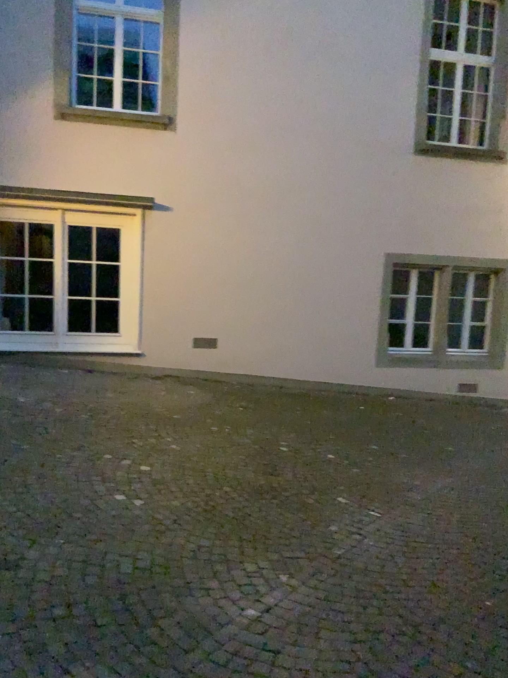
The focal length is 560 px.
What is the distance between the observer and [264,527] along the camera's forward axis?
3.45 meters

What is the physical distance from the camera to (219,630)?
2.41 m

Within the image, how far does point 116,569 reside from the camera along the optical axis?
108 inches

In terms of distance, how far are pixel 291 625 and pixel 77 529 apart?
50.8 inches

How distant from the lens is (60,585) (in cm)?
257

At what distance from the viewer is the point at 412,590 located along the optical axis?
2824 millimetres

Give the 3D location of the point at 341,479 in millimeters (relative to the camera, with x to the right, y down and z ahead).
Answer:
(702, 1173, 4465)

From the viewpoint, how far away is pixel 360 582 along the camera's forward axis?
2889 mm

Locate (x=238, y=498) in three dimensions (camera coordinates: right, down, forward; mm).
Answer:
(-101, 1130, 3824)

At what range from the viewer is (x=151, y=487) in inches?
148

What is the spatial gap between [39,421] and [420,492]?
312 centimetres

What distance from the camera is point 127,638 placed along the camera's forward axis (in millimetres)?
2291

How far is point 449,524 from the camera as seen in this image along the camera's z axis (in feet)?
12.2

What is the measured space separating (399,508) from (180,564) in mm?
1781

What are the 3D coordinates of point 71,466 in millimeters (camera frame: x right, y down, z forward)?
(-1258, 932, 3896)
